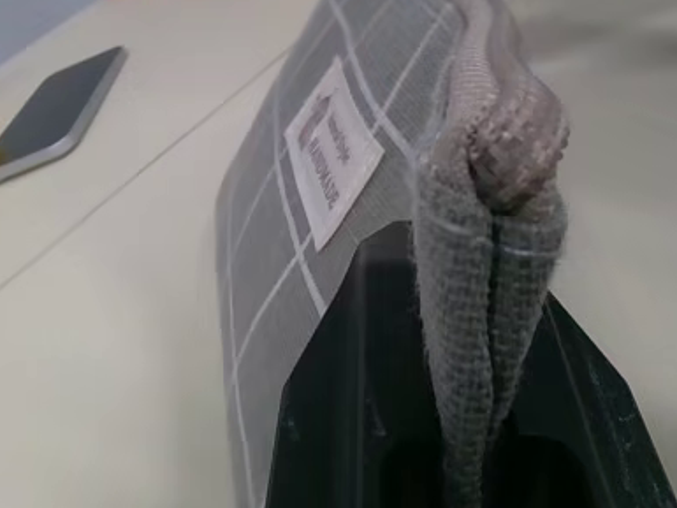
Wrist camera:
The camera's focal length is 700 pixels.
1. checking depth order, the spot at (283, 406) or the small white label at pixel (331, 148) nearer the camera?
spot at (283, 406)
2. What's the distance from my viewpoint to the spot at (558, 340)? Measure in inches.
2.7
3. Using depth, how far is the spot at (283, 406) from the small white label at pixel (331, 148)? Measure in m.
0.084
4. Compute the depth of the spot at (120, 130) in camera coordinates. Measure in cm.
37.8
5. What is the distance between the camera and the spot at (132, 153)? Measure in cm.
34.7
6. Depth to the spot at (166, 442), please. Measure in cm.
18.8
